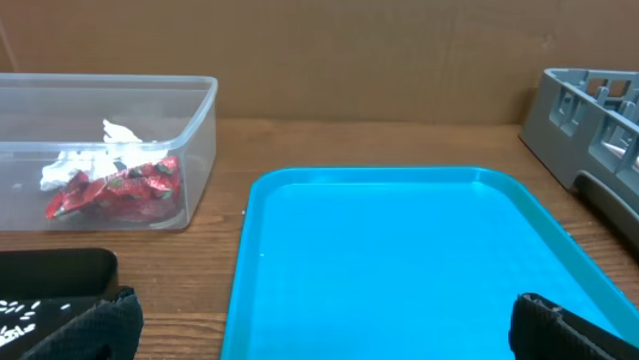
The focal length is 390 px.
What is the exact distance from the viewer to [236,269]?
315mm

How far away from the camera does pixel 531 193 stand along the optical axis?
1.474 ft

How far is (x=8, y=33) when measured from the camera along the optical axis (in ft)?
1.833

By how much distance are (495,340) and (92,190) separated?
1.153 ft

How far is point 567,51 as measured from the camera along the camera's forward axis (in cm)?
56.4

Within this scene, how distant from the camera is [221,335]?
0.282 m

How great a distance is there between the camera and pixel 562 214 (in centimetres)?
41.4

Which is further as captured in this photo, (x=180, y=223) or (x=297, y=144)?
(x=297, y=144)

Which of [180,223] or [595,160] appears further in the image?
[595,160]

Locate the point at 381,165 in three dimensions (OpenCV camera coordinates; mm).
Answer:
(80, -19, 496)

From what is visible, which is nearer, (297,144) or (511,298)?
(511,298)

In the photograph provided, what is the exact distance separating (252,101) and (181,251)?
0.314 m

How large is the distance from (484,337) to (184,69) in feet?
1.711

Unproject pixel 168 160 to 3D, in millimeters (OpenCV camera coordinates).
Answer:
(-126, -17, 328)

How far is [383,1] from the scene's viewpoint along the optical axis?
52.8 cm

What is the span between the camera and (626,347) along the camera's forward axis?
0.217 ft

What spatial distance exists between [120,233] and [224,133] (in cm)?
23.1

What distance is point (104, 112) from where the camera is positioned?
47.8 cm

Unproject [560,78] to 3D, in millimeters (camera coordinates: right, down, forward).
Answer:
(342, -144, 537)

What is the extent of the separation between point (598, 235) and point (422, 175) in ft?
0.610

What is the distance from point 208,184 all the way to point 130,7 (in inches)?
11.49

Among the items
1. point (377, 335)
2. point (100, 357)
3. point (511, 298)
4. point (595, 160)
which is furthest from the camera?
point (595, 160)

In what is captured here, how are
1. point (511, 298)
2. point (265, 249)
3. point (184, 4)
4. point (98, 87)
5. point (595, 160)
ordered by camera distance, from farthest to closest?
point (184, 4) > point (98, 87) > point (595, 160) > point (265, 249) > point (511, 298)
